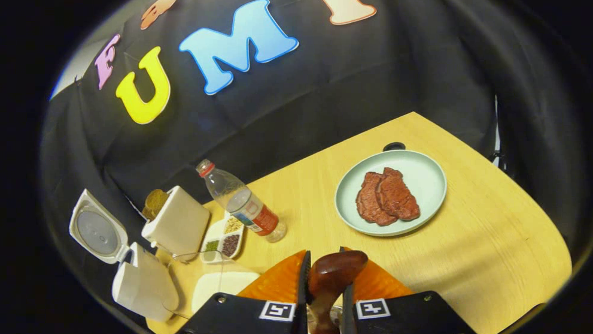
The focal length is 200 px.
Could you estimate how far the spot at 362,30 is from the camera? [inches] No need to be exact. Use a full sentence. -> Measured from the camera, the spot at 362,30 is 17 inches away.
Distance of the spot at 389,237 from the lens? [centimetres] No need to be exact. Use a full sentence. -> The estimated depth of the spot at 389,237 from the camera is 25 centimetres.
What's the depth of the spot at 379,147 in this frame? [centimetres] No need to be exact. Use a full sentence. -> From the lens, the spot at 379,147 is about 45 centimetres away.
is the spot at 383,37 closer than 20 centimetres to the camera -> No
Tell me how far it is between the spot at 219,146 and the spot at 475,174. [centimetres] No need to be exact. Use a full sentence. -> A string stretched from the spot at 219,146 to the spot at 475,174 would measure 76 centimetres.
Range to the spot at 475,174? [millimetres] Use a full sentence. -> The spot at 475,174 sits 231 millimetres from the camera.
